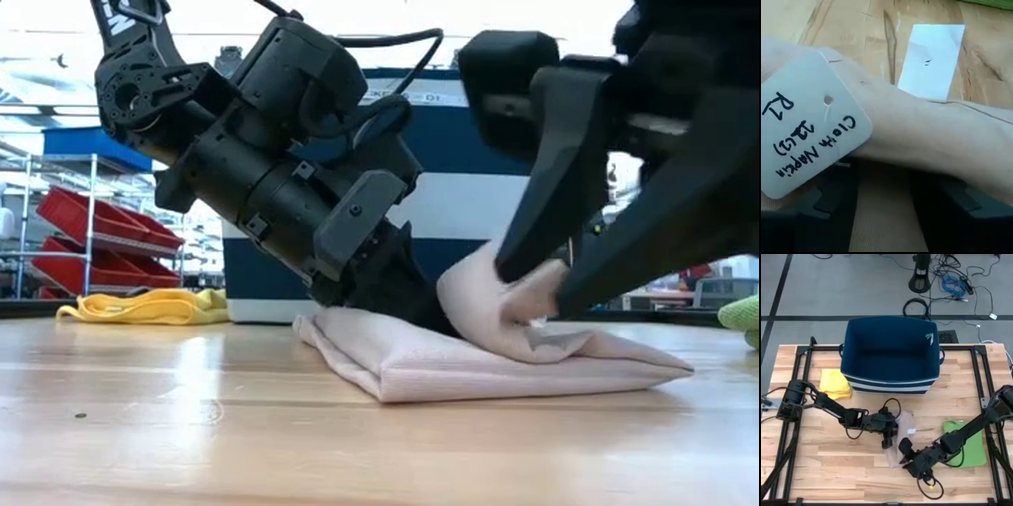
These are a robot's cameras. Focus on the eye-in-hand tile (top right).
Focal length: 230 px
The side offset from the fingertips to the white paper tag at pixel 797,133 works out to 36 mm to the left.
